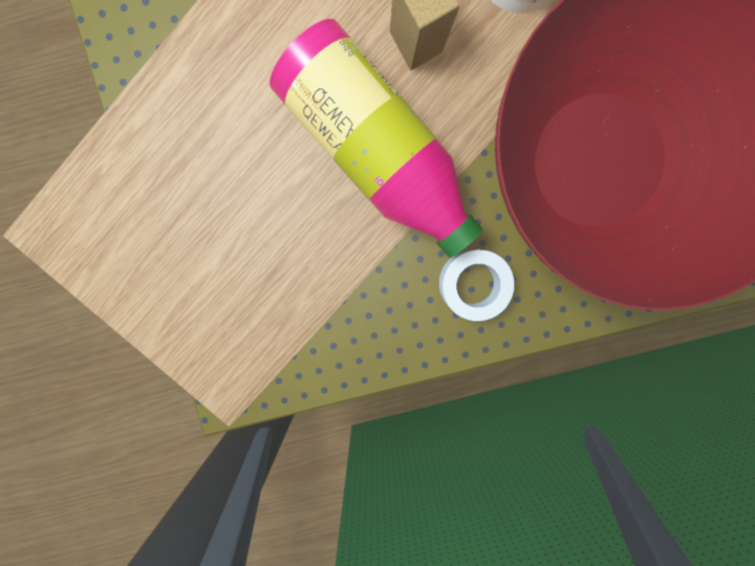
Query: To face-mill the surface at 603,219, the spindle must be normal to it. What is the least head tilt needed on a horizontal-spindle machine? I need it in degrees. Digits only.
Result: 90
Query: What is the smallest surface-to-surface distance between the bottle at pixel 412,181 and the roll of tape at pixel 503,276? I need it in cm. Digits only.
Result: 0.6
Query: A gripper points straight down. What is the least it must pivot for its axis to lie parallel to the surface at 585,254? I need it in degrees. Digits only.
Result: 38
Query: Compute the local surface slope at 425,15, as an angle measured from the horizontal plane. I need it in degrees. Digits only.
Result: 0
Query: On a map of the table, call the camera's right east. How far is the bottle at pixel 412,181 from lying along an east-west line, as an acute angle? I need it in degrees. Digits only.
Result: 48
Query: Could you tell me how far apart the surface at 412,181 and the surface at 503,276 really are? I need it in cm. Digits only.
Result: 10.1
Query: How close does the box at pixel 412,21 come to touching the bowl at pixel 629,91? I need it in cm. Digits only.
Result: 4.4
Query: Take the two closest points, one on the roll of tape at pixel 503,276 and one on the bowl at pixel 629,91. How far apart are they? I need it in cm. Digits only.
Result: 3.2
